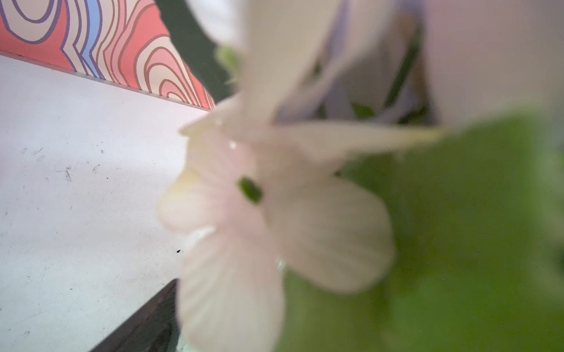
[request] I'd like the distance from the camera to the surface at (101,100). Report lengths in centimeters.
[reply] 38.5cm
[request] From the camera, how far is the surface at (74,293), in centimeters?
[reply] 22.1cm
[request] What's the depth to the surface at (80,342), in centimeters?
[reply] 20.5cm
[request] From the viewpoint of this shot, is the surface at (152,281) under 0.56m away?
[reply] Yes
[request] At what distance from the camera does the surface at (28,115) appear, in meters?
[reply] 0.309m
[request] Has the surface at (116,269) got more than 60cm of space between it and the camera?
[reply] No
